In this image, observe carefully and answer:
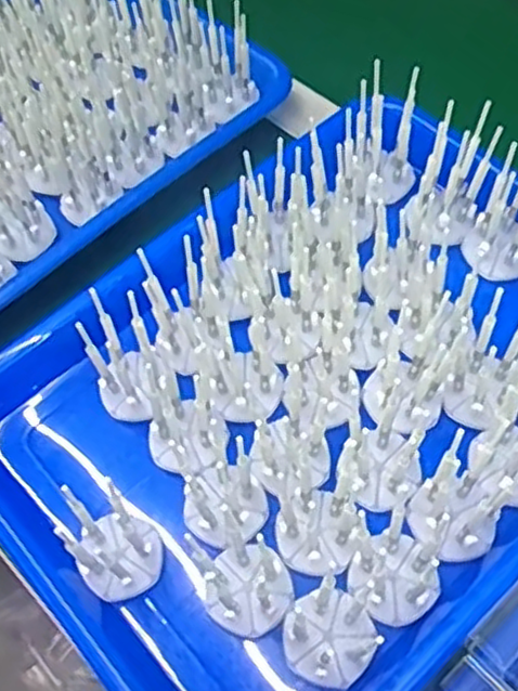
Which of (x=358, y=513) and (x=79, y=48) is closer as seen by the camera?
(x=358, y=513)

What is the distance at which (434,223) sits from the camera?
1.373 feet

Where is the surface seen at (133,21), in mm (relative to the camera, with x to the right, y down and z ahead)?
(-85, -219, 505)

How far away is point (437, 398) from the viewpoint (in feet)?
1.213

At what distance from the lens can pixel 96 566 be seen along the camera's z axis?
12.77 inches

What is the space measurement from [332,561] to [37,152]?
29.8 cm

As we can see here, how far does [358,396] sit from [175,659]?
150 millimetres

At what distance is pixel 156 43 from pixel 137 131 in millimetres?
82

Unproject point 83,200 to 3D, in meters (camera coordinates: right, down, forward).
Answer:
(-0.107, -0.088, 0.453)

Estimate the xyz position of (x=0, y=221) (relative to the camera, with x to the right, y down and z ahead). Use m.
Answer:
(-0.152, -0.072, 0.434)

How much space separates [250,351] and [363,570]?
0.122 meters

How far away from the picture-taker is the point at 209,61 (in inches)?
18.60

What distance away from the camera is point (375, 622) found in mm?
321

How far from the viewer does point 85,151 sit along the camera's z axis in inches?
17.59

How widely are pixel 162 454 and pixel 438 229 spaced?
0.196 meters

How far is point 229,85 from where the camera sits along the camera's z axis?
19.00 inches

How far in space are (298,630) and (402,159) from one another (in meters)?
0.265

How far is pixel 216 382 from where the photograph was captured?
0.371m

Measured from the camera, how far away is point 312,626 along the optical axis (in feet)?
1.039
